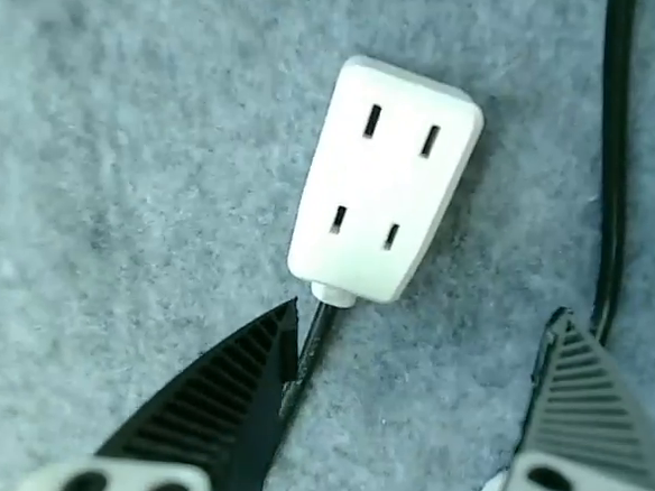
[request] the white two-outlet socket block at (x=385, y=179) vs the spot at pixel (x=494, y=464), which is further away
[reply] The spot at pixel (x=494, y=464)
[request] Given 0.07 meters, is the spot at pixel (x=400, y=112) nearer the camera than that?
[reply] No
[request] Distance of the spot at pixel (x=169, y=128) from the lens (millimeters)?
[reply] 124 millimeters
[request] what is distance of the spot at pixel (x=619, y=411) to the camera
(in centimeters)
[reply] 8.8 centimeters
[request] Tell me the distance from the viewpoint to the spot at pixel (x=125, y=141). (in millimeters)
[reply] 127 millimeters
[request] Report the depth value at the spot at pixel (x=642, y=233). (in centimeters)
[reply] 12.5 centimeters
